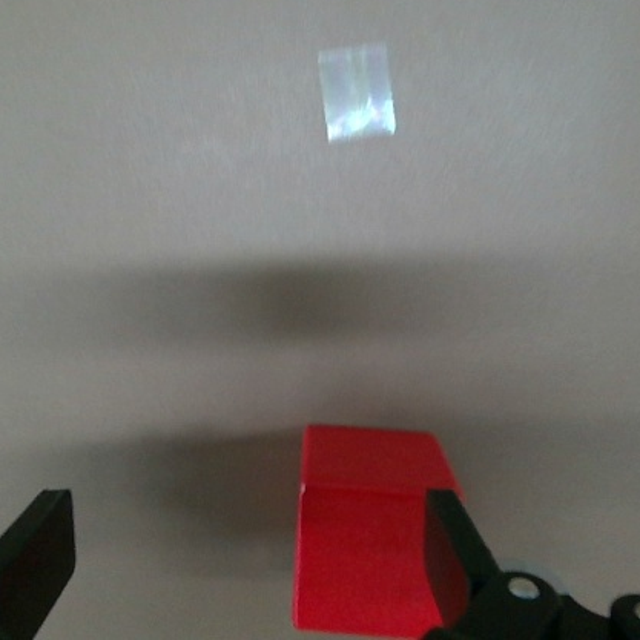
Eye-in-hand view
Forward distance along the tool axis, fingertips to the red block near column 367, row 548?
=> 0.9 cm from the fingertips.
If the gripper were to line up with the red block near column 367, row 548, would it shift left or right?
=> The answer is right.
